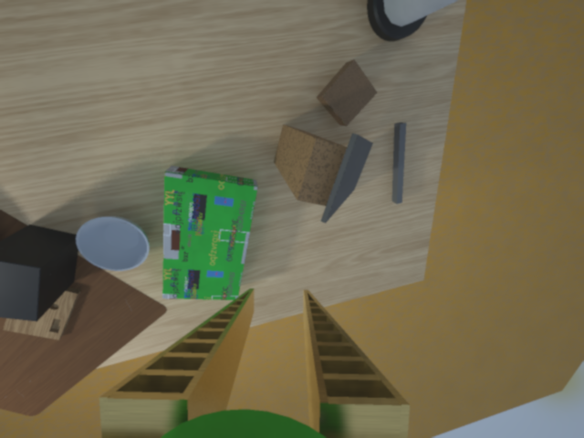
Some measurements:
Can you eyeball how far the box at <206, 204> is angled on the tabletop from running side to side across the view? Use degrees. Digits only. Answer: 77
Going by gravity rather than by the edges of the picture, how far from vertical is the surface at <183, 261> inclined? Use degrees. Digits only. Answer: 90
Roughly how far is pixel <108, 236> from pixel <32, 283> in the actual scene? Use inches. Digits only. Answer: 4.1
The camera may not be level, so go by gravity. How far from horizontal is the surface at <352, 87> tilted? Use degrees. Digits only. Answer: 0
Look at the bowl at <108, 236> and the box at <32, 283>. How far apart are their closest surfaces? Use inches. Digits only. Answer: 0.5
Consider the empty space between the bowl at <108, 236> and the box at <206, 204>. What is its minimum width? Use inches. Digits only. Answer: 0.9
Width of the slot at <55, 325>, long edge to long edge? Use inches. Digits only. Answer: 0.5
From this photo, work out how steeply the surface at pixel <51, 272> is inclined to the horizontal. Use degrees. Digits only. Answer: 90
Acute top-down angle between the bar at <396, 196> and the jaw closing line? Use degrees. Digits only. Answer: 79
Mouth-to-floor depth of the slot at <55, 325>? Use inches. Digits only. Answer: 0.3
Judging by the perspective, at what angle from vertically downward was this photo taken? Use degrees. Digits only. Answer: 28
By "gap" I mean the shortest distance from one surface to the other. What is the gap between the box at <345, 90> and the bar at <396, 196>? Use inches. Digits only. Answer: 2.9
